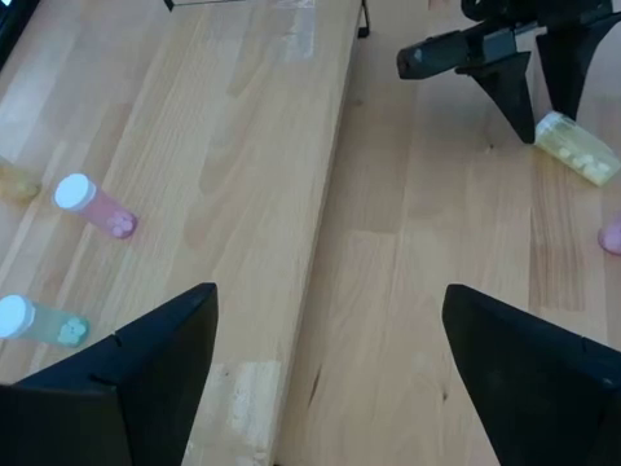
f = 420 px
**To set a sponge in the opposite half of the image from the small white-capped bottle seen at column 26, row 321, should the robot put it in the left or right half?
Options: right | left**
right

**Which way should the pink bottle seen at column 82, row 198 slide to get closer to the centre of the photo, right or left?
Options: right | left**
right

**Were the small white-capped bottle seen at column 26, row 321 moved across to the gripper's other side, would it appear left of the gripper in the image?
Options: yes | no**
no

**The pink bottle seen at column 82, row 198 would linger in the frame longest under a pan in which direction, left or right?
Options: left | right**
left

